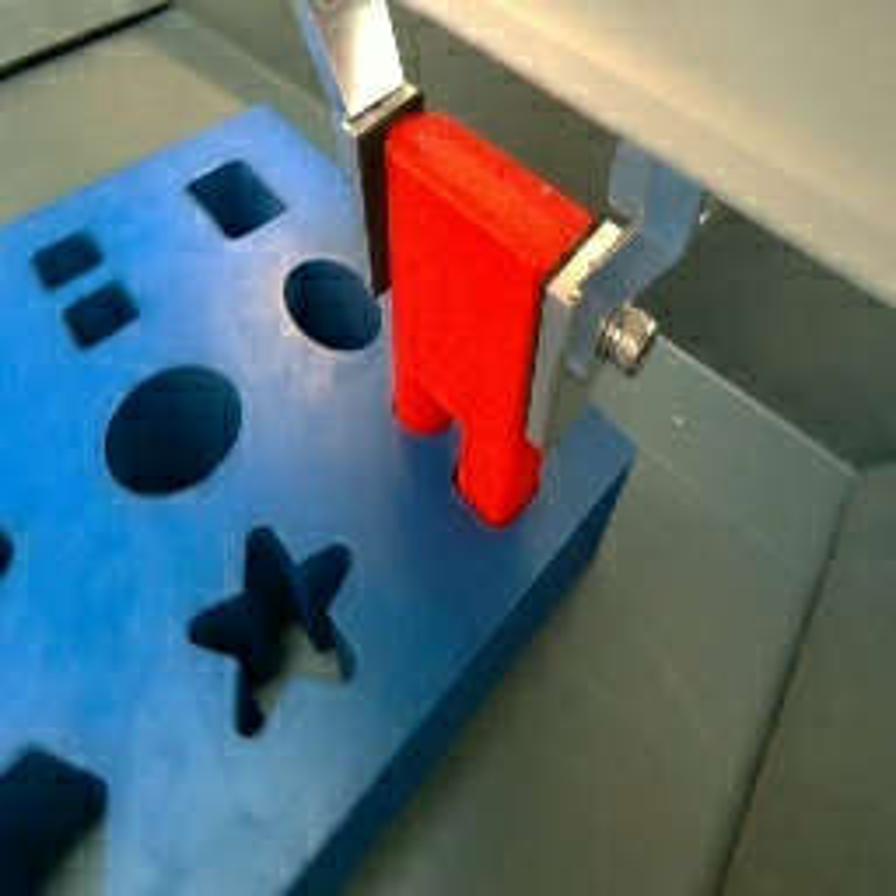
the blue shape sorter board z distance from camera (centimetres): 16
